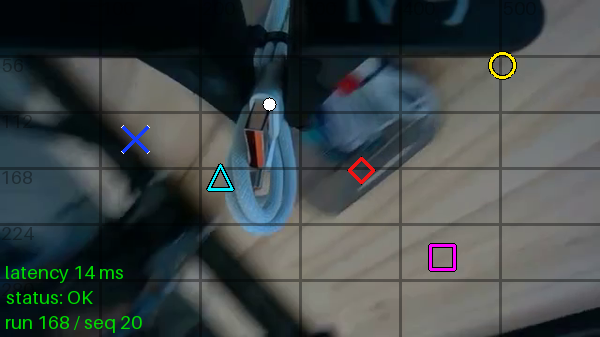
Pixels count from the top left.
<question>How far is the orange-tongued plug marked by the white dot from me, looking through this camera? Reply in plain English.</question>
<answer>Looking through the camera, the orange-tongued plug marked by the white dot is about 0.082 m away.</answer>
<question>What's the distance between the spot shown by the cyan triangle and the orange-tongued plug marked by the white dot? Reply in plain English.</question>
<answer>A straight line from the spot shown by the cyan triangle to the orange-tongued plug marked by the white dot would be 0.354 m long.</answer>
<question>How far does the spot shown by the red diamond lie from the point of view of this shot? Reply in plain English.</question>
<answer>The scene depth at the spot shown by the red diamond is 0.320 m.</answer>
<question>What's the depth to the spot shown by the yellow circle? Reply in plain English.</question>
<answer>The picture puts the spot shown by the yellow circle at a depth of 0.237 m.</answer>
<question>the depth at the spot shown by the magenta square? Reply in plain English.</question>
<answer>From the lens, the spot shown by the magenta square is about 0.318 m away.</answer>
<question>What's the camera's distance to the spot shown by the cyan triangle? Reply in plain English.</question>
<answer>In this image, the depth of the spot shown by the cyan triangle is roughly 0.421 m.</answer>
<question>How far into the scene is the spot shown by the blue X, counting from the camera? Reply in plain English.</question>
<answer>The distance from the camera to the spot shown by the blue X is 0.473 m.</answer>
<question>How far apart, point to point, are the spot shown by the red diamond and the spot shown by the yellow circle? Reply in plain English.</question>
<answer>The segment joining the spot shown by the red diamond and the spot shown by the yellow circle has a length of 0.152 m.</answer>
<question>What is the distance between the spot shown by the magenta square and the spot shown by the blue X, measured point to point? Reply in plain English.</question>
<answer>Taking depth into account, the spot shown by the magenta square and the spot shown by the blue X are 0.458 m apart.</answer>
